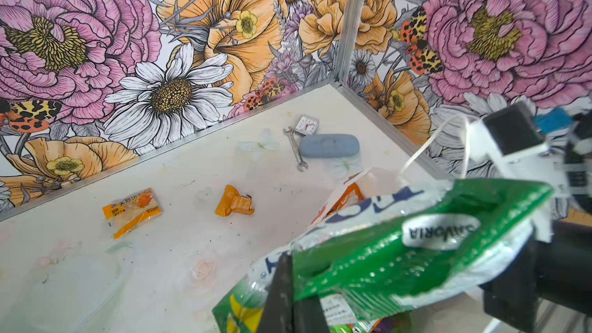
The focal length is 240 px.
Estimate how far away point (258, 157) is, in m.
0.64
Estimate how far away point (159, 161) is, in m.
0.63
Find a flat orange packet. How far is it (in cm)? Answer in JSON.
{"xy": [133, 212], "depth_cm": 51.4}
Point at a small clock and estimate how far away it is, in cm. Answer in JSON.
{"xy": [306, 125], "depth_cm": 68.7}
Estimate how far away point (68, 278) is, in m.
0.45
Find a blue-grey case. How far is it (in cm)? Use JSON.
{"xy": [329, 145], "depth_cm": 62.6}
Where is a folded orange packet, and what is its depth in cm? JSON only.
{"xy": [234, 203], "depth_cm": 53.6}
